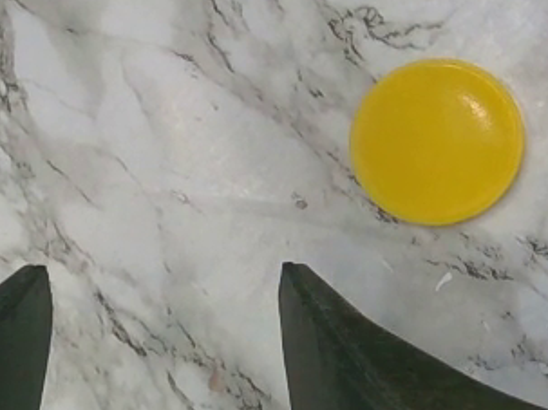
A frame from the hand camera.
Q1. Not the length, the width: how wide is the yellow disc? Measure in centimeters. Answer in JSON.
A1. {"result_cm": 4.9}

